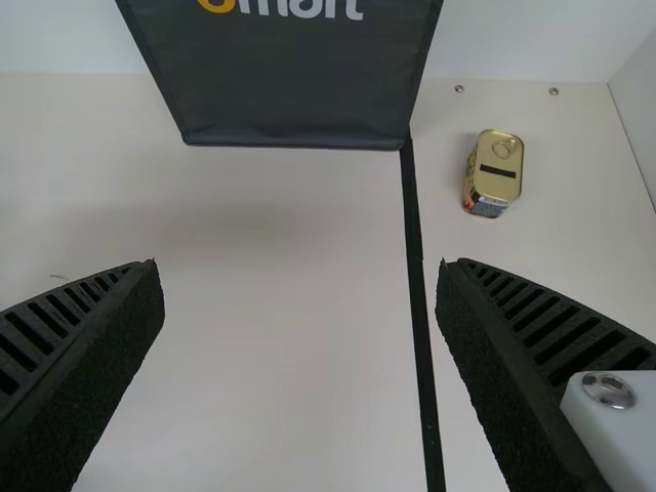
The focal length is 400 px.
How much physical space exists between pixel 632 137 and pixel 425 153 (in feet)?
0.963

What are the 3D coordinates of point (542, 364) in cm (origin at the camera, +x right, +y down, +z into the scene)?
(3.9, 2.2, 7.3)

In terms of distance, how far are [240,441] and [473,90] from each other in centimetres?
55.2

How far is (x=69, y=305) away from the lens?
0.087 metres

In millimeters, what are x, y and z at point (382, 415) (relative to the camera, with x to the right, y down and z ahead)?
(54, 170, 402)

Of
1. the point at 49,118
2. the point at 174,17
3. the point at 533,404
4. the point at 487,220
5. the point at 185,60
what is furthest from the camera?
the point at 49,118

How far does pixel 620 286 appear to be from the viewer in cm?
46.7

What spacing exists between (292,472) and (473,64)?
57.1 centimetres

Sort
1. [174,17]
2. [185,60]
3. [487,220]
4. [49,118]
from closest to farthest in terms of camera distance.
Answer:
[174,17] → [185,60] → [487,220] → [49,118]

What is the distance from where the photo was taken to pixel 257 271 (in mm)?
464

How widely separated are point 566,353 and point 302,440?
366 millimetres

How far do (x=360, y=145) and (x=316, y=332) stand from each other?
252 mm

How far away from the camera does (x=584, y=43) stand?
21.43 inches

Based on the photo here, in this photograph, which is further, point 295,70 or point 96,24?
point 96,24

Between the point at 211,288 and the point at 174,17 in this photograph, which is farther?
the point at 211,288

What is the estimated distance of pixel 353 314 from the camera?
445 mm

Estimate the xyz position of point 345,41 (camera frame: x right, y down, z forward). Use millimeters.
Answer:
(17, -203, 398)

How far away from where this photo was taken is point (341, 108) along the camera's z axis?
48.0cm

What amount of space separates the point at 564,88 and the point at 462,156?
0.216 metres

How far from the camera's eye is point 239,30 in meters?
0.385

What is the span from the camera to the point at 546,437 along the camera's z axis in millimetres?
60

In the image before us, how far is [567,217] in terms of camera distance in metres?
0.503
